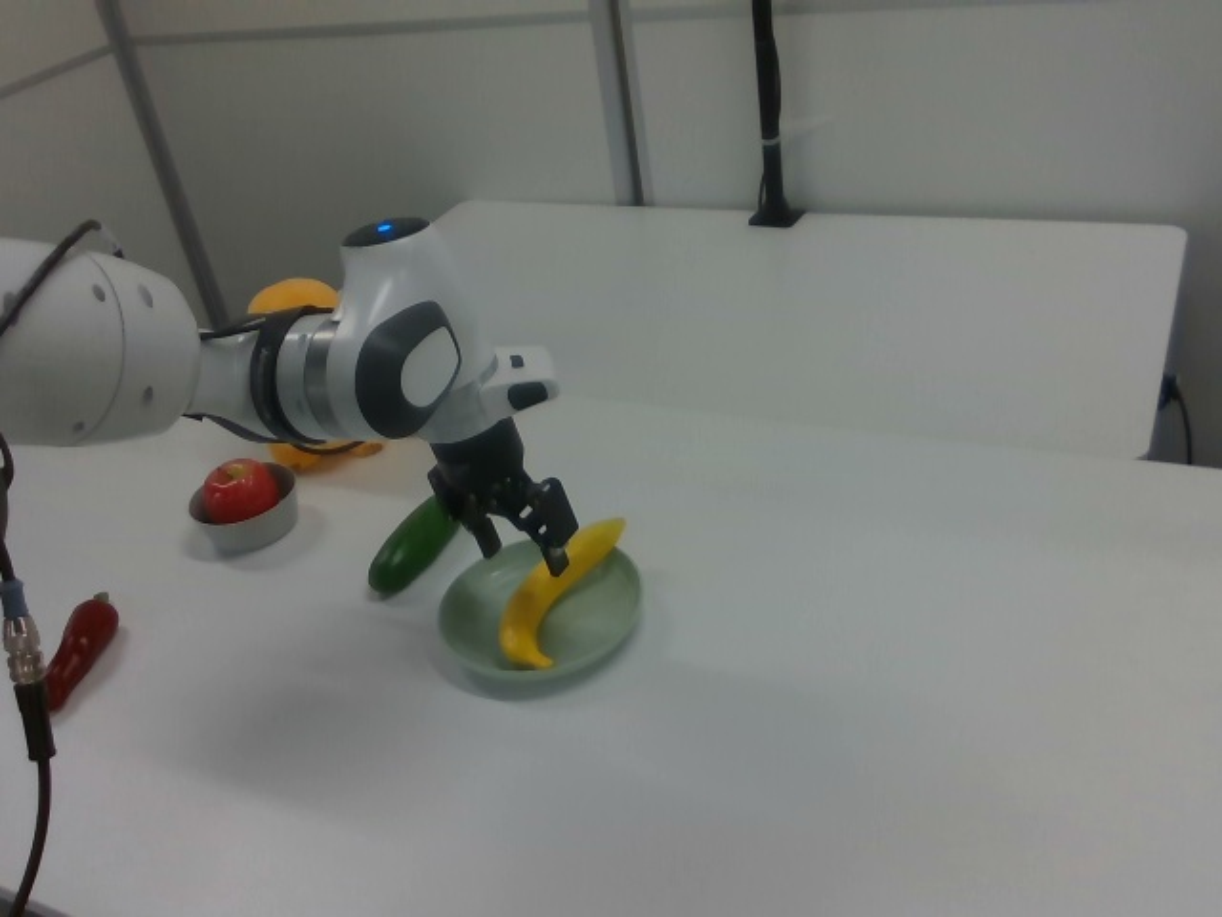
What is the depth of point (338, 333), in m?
0.829
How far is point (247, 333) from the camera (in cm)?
86.5
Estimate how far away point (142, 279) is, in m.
0.638
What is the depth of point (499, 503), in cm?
100.9
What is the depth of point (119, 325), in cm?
61.0
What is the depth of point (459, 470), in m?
0.976
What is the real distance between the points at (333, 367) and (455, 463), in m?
0.179
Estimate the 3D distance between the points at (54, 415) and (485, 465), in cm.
42.0
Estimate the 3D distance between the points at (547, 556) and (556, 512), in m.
0.057
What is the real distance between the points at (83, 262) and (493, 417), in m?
0.389
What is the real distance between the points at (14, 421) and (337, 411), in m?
0.272
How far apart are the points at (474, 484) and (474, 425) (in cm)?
6.2
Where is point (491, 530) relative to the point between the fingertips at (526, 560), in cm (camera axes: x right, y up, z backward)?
-3.4, 2.8, -1.5
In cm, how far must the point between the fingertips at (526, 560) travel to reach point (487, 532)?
4.6
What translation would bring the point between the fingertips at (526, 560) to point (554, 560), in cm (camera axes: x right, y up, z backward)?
2.9, 0.4, 4.2
